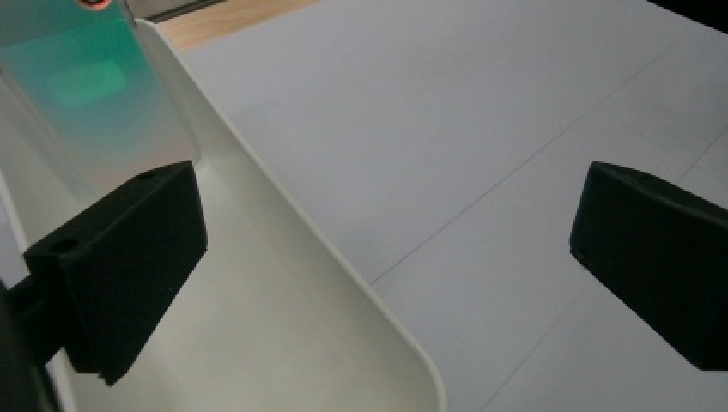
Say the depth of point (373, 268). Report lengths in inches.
9.6
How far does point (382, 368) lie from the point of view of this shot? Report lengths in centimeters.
16.8
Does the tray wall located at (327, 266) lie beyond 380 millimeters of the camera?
no
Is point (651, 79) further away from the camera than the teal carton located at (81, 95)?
yes
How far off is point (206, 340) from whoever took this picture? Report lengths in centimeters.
21.1
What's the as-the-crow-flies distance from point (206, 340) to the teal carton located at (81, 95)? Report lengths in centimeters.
17.3
